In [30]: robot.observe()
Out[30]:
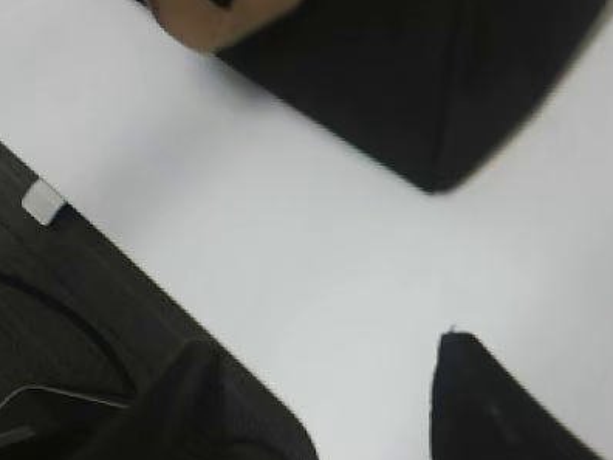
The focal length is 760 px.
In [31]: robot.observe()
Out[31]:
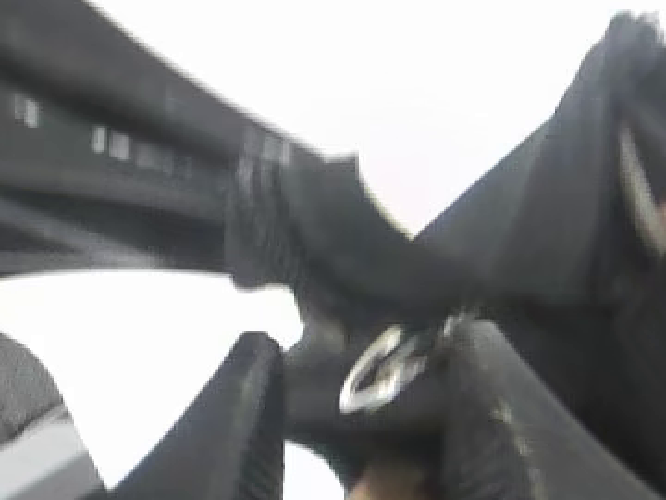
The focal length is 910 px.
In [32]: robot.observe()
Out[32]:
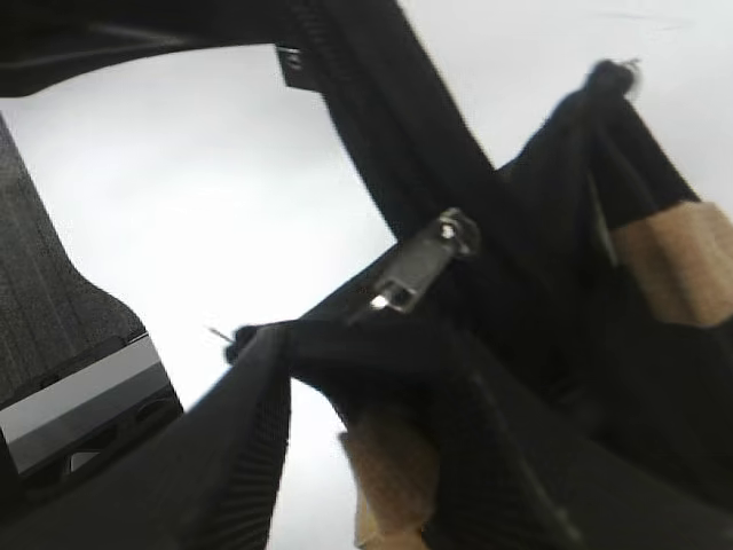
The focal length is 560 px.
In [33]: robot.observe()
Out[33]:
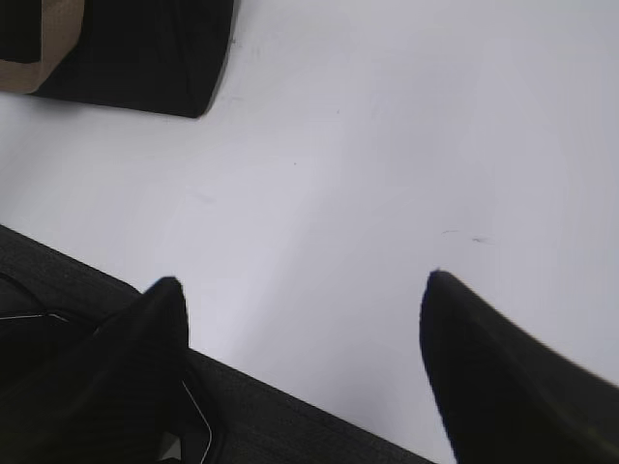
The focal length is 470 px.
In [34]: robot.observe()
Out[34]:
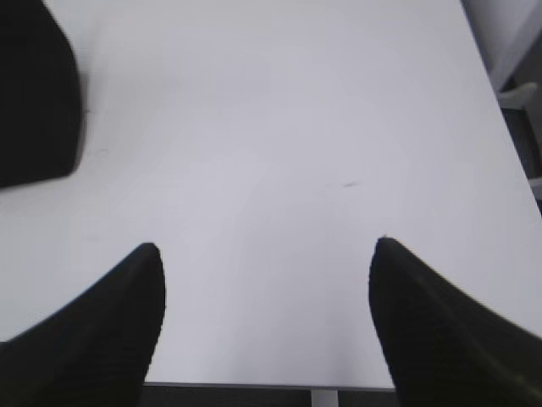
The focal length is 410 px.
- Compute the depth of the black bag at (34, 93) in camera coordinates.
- Approximately 33.0 cm
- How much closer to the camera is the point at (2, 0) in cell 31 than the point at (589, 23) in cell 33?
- 33.5 cm
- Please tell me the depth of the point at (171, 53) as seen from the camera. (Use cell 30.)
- Approximately 43.5 cm
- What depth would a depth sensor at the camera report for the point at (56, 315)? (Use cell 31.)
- Approximately 40.3 cm
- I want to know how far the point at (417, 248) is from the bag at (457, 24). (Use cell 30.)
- Approximately 13.0 cm
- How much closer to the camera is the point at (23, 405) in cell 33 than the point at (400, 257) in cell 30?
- 30.2 cm
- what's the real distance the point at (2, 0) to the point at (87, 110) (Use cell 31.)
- Approximately 2.3 cm
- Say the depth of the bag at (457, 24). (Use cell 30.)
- Approximately 26.9 cm
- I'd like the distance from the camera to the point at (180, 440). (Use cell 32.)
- Approximately 7.7 cm
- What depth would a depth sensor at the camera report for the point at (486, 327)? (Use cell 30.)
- Approximately 34.9 cm
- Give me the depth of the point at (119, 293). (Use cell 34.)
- Approximately 8.8 cm
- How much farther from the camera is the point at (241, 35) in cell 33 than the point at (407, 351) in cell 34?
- 35.7 cm
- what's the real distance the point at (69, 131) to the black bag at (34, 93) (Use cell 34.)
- Approximately 6.7 cm
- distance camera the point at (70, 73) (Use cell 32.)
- Approximately 35.3 cm
